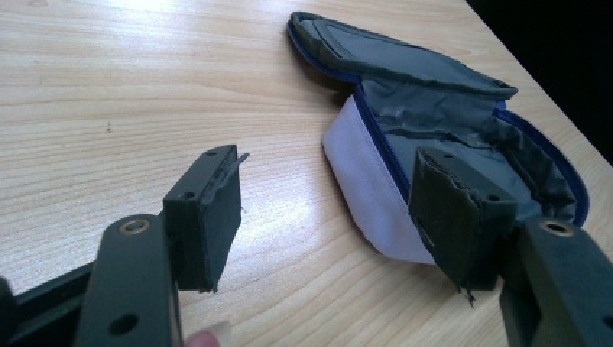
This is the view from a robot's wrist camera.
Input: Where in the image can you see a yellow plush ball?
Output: not in view
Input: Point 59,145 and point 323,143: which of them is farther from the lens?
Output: point 323,143
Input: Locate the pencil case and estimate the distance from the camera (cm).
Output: 441,136, 27 centimetres
